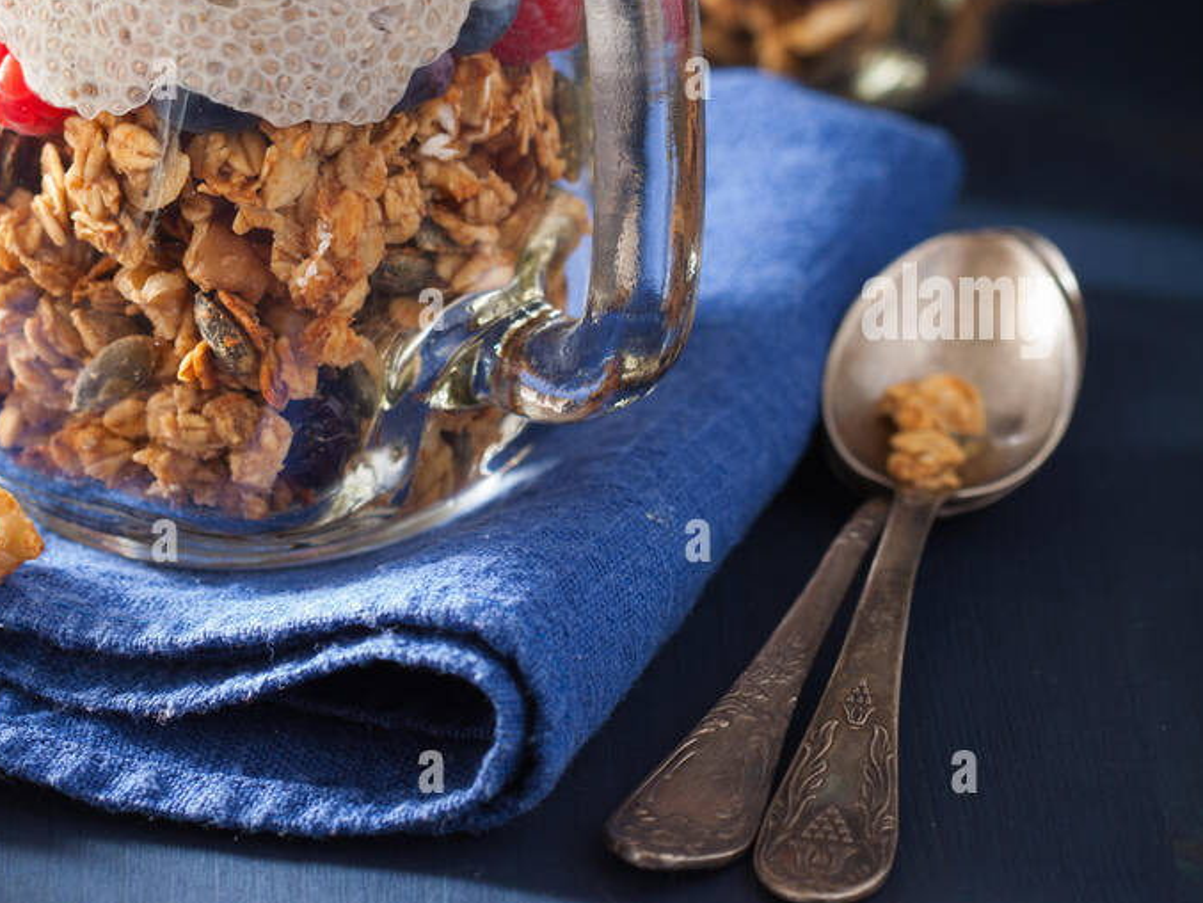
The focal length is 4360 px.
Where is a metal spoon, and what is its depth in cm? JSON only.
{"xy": [1026, 431], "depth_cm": 49.9}
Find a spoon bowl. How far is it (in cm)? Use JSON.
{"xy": [967, 336], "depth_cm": 50.8}
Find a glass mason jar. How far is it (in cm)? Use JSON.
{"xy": [270, 20], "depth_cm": 44.0}
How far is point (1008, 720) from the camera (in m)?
0.464
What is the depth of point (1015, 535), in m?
0.494
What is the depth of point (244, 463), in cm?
45.7
